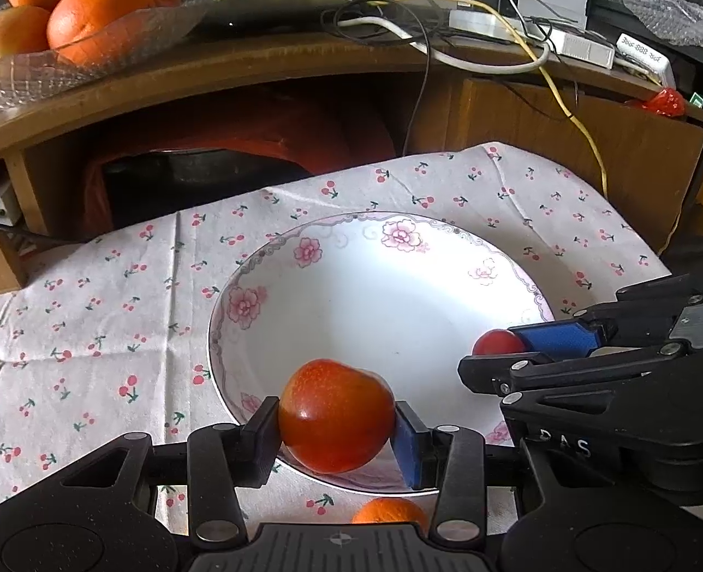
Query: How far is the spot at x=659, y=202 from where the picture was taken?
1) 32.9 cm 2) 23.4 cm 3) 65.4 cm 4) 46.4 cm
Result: 4
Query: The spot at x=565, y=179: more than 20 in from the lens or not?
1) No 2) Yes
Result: 1
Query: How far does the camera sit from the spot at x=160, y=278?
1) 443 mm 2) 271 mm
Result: 2
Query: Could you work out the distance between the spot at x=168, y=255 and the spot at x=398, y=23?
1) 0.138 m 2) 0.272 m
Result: 2
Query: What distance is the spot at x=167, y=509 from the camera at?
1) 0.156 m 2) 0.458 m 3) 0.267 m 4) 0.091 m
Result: 1
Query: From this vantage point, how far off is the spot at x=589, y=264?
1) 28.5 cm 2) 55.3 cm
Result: 1
